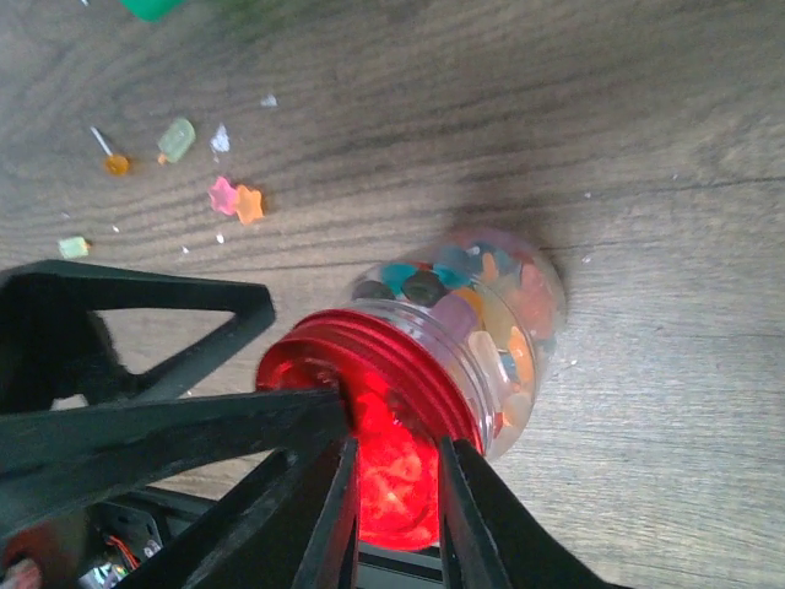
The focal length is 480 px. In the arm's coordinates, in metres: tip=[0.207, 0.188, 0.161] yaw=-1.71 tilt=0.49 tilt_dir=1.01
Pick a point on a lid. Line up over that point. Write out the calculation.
Lid: at (405, 399)
Spot straight below the gripper: (422, 437)
Error right in the image: about -0.004 m
Error up in the image: about 0.008 m
Image right, in the arm's axes = (cos(yaw), sin(yaw)) = (cos(-1.71), sin(-1.71)) = (-0.139, -0.990)
Image up, in the arm's axes = (-sin(yaw), cos(yaw)) = (0.990, -0.139)
Move = error right * image right + error up * image up = -0.004 * (-0.139, -0.990) + 0.008 * (0.990, -0.139) = (0.008, 0.003) m
Target = tip + move = (0.207, 0.188) + (0.008, 0.003) = (0.215, 0.191) m
Distance to move = sqrt(0.008^2 + 0.003^2) = 0.009 m
Lined up before the move (within 0.02 m)? 0.009 < 0.02, so yes
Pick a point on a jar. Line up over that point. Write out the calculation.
Jar: at (437, 342)
Spot straight below the gripper: (422, 437)
Error right in the image: about -0.005 m (measured in the arm's xy plane; from this camera angle, the point appears right of the landing spot)
Error up in the image: about 0.013 m
Image right, in the arm's axes = (cos(yaw), sin(yaw)) = (cos(-1.71), sin(-1.71)) = (-0.139, -0.990)
Image up, in the arm's axes = (-sin(yaw), cos(yaw)) = (0.990, -0.139)
Move = error right * image right + error up * image up = -0.005 * (-0.139, -0.990) + 0.013 * (0.990, -0.139) = (0.014, 0.003) m
Target = tip + move = (0.207, 0.188) + (0.014, 0.003) = (0.221, 0.191) m
Distance to move = sqrt(0.014^2 + 0.003^2) = 0.014 m
Lined up before the move (within 0.02 m)? 0.014 < 0.02, so yes
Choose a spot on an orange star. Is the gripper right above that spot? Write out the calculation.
Orange star: at (249, 199)
Spot straight below the gripper: (422, 437)
Error right in the image: about -0.164 m
Error up in the image: about 0.043 m
Image right, in the arm's axes = (cos(yaw), sin(yaw)) = (cos(-1.71), sin(-1.71)) = (-0.139, -0.990)
Image up, in the arm's axes = (-sin(yaw), cos(yaw)) = (0.990, -0.139)
Move = error right * image right + error up * image up = -0.164 * (-0.139, -0.990) + 0.043 * (0.990, -0.139) = (0.065, 0.156) m
Target = tip + move = (0.207, 0.188) + (0.065, 0.156) = (0.272, 0.344) m
Distance to move = sqrt(0.065^2 + 0.156^2) = 0.169 m
Lined up (within 0.02 m)? 0.169 >= 0.02, so no
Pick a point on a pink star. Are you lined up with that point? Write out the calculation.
Pink star: at (222, 193)
Spot straight below the gripper: (422, 437)
Error right in the image: about -0.183 m
Error up in the image: about 0.046 m
Image right, in the arm's axes = (cos(yaw), sin(yaw)) = (cos(-1.71), sin(-1.71)) = (-0.139, -0.990)
Image up, in the arm's axes = (-sin(yaw), cos(yaw)) = (0.990, -0.139)
Move = error right * image right + error up * image up = -0.183 * (-0.139, -0.990) + 0.046 * (0.990, -0.139) = (0.071, 0.175) m
Target = tip + move = (0.207, 0.188) + (0.071, 0.175) = (0.278, 0.363) m
Distance to move = sqrt(0.071^2 + 0.175^2) = 0.189 m
Lined up (within 0.02 m)? 0.189 >= 0.02, so no
